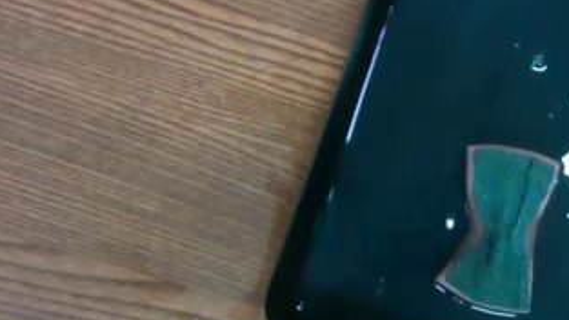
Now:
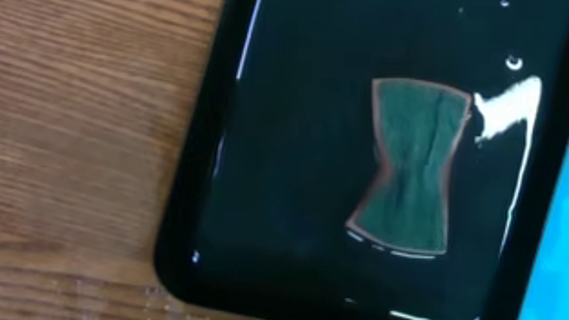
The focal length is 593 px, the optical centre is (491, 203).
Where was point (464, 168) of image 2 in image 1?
[550, 230]
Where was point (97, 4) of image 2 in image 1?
[232, 75]
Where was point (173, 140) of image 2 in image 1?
[287, 196]
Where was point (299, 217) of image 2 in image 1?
[393, 271]
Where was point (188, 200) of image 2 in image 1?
[296, 251]
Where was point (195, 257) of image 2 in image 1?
[300, 304]
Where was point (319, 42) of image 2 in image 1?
[420, 110]
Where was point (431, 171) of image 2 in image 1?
[519, 233]
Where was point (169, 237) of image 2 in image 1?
[279, 283]
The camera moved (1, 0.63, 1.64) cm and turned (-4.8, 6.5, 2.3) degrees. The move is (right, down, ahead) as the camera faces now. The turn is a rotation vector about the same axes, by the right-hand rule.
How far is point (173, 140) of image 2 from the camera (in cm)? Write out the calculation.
In image 1: (287, 196)
Lens distortion: small
Corrected for the turn = (287, 196) rotated by (4.8, -6.5, -2.3) degrees = (206, 155)
Shift in x = 206 - 173 = 33 px
Pixels from centre = 206 - 491 = -285 px
Depth = (focal length × move right - pixels from centre × move ahead) / shift = (593 × 1 - (-285) × 1.64) / 33 = (593 - (-467.4)) / 33 = 1060.4 / 33 = 32.1 cm
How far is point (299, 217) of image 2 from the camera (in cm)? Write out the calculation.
In image 1: (393, 271)
Lens distortion: small
Corrected for the turn = (393, 271) rotated by (4.8, -6.5, -2.3) degrees = (325, 227)
Shift in x = 325 - 299 = 26 px
Pixels from centre = 325 - 491 = -166 px
Depth = (focal length × move right - pixels from centre × move ahead) / shift = (593 × 1 - (-166) × 1.64) / 26 = (593 - (-272.24)) / 26 = 865.24 / 26 = 33.3 cm
